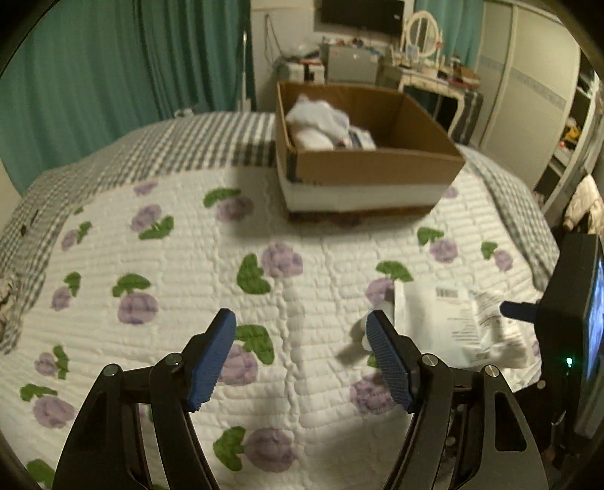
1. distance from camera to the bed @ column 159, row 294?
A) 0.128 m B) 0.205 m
B
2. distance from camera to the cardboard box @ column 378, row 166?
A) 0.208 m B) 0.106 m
A
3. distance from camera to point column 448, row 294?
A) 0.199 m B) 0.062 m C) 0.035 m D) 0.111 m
A
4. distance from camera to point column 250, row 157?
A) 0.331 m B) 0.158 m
A
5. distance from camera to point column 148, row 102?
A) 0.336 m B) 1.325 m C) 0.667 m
B
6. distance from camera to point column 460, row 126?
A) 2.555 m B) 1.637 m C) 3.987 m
B
